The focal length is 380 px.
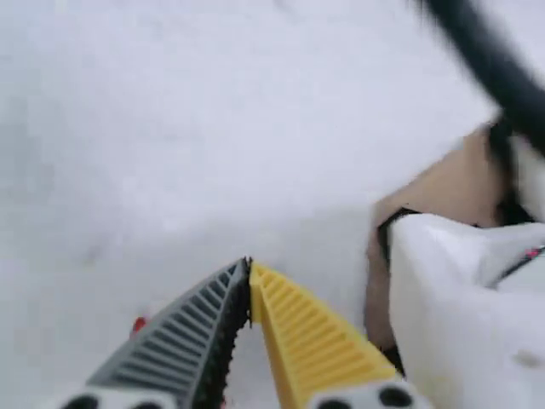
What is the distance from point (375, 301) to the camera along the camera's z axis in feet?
0.545

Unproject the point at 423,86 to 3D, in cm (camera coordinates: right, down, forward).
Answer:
(5.1, -4.0, 13.1)

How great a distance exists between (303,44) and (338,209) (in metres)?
0.061

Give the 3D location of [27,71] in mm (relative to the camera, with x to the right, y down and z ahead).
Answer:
(-87, -48, 137)

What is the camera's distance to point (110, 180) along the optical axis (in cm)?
15.2

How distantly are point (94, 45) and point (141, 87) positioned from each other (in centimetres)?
2.0

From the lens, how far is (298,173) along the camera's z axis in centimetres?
14.6

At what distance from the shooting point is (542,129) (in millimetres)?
133

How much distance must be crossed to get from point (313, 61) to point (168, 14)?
0.166ft

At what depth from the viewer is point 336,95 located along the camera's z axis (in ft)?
0.439

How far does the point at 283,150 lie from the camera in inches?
5.63

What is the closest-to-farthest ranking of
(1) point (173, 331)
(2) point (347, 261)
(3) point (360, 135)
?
(1) point (173, 331) < (3) point (360, 135) < (2) point (347, 261)

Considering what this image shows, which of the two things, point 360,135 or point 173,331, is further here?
point 360,135

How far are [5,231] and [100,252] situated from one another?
4.2 centimetres

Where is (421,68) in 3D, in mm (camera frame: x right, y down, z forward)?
(50, -46, 129)

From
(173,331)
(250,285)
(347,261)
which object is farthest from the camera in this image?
(347,261)

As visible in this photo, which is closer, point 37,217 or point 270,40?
point 270,40

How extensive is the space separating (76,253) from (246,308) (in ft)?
0.300

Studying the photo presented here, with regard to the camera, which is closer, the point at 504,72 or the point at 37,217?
the point at 504,72

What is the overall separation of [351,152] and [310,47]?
0.039 meters

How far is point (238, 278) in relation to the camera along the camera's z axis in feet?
0.386

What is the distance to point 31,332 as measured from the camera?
0.189 meters

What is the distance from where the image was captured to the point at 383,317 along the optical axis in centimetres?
16.9
